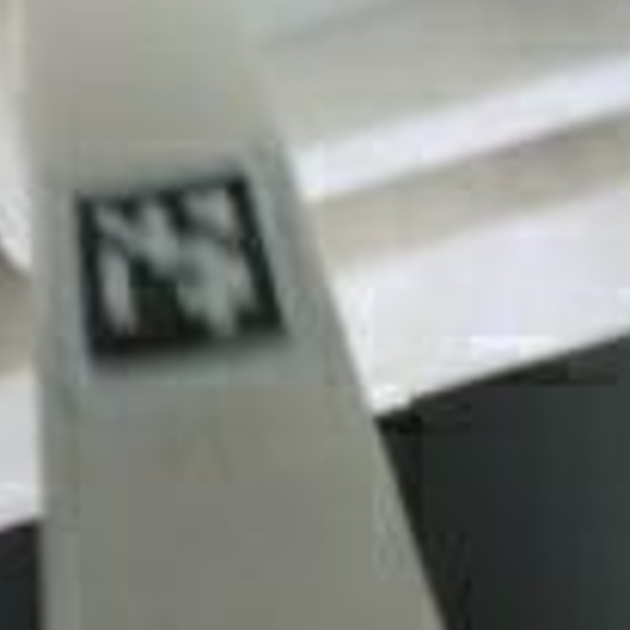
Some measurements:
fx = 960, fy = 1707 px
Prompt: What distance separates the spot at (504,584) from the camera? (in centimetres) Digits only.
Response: 25.8

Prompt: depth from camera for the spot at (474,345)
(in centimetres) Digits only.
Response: 19.5

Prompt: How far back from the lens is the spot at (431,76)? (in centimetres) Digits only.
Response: 18.6

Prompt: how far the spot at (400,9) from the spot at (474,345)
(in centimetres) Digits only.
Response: 4.1

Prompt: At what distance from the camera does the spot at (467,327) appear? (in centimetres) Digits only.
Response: 19.3

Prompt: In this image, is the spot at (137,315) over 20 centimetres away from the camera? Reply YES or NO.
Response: NO

